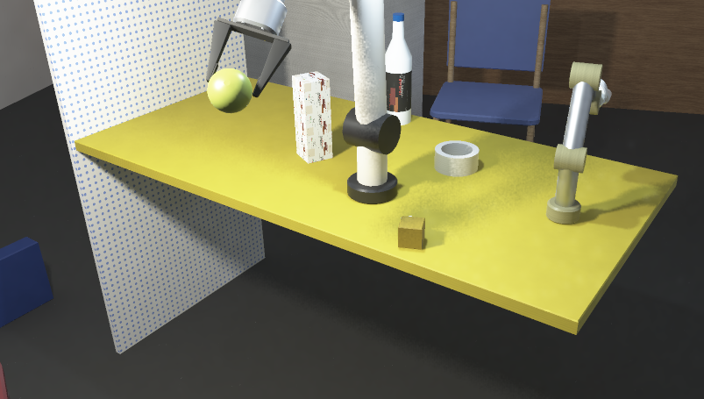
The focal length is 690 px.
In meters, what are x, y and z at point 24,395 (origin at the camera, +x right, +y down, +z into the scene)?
(-0.976, 0.584, 2.068)

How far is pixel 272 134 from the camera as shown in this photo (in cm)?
189.0

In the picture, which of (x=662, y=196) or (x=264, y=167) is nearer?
(x=662, y=196)

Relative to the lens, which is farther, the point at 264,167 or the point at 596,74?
the point at 264,167

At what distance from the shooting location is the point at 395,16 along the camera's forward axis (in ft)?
5.940

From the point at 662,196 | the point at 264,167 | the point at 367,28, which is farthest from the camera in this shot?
the point at 264,167

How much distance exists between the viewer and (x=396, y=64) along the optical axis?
1.846m

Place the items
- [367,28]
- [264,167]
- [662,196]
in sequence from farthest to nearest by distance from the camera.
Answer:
[264,167] → [662,196] → [367,28]

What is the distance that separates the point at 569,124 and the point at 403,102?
2.001 ft

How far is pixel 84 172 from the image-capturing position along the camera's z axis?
1.934 meters

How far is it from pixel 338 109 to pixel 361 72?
65.6 cm

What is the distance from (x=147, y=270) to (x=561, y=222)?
1366 mm

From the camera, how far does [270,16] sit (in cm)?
113.5

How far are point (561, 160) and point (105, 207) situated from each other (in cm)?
131.7

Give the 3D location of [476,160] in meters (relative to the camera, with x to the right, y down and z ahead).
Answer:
(0.297, -0.094, 1.638)

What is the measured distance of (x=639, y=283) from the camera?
2492 millimetres

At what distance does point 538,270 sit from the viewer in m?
1.278

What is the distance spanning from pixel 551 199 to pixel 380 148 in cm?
37.6

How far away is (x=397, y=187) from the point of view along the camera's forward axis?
155.0 centimetres

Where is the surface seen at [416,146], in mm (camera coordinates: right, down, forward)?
(169, -137, 1794)

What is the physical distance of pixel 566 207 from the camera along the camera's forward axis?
4.647 ft

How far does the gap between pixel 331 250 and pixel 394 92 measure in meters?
1.011
